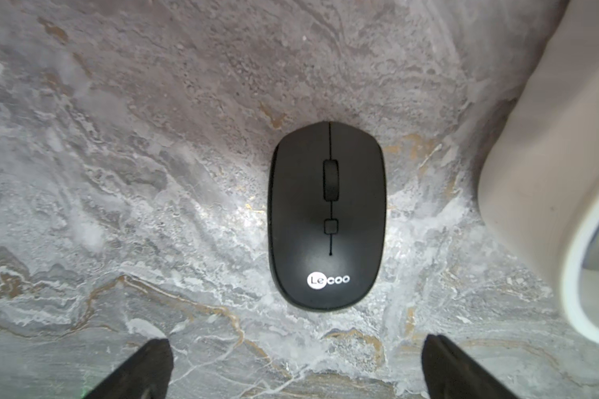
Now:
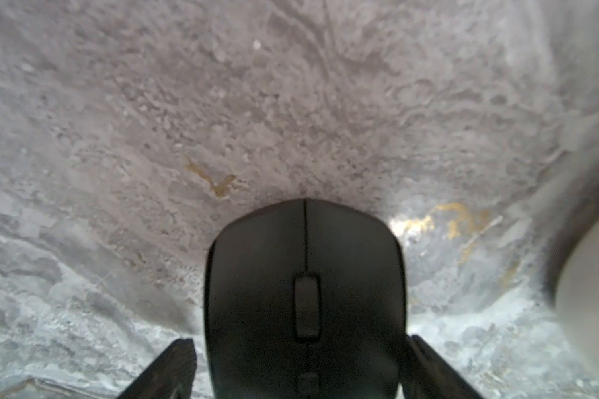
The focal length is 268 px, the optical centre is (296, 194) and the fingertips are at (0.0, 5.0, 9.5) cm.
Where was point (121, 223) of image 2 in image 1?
[213, 145]
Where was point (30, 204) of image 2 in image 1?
[160, 130]
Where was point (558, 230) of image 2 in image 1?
[475, 154]
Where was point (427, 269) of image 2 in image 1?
[399, 182]
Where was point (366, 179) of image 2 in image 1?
[361, 117]
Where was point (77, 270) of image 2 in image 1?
[177, 180]
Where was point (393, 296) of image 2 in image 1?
[379, 182]
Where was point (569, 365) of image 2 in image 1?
[500, 264]
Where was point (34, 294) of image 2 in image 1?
[144, 198]
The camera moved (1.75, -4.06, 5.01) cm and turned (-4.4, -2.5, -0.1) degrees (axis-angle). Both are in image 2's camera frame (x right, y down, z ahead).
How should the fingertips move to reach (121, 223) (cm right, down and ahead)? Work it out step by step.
In image 1: (213, 145)
Lens distortion: small
Corrected for the turn = (213, 145) rotated by (4.4, 2.5, 0.1) degrees = (224, 124)
Disparity in x = 224 - 121 = 103 px
Pixels from centre = 224 - 296 = -72 px
Depth = (focal length × move right - pixels from centre × move ahead) / disparity = (268 × 1.75 - (-72) × 5.01) / 103 = (469 - (-360.72)) / 103 = 829.72 / 103 = 8.1 cm
Right of the camera = (x - centre x) × depth / focal length = (121 - 296) × 8.1 / 268 = -5.3 cm
Down from the camera = (y - centre y) × depth / focal length = (223 - 194) × 8.1 / 268 = 0.9 cm
From the fingertips = (right, down, depth) - fingertips = (-5.3, 0.9, 8.1) - (0.0, 5.0, 9.5) = (-5.3, -4.1, -1.4) cm
Would the fingertips close on that exact spot? no
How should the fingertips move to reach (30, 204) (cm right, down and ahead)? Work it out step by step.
In image 1: (160, 130)
Lens distortion: small
Corrected for the turn = (160, 130) rotated by (4.4, 2.5, 0.1) degrees = (172, 109)
Disparity in x = 172 - 30 = 142 px
Pixels from centre = 172 - 296 = -124 px
Depth = (focal length × move right - pixels from centre × move ahead) / disparity = (268 × 1.75 - (-124) × 5.01) / 142 = (469 - (-621.24)) / 142 = 1090.24 / 142 = 7.7 cm
Right of the camera = (x - centre x) × depth / focal length = (30 - 296) × 7.7 / 268 = -7.6 cm
Down from the camera = (y - centre y) × depth / focal length = (204 - 194) × 7.7 / 268 = 0.3 cm
From the fingertips = (right, down, depth) - fingertips = (-7.6, 0.3, 7.7) - (0.0, 5.0, 9.5) = (-7.6, -4.7, -1.8) cm
Would the fingertips close on that exact spot? no
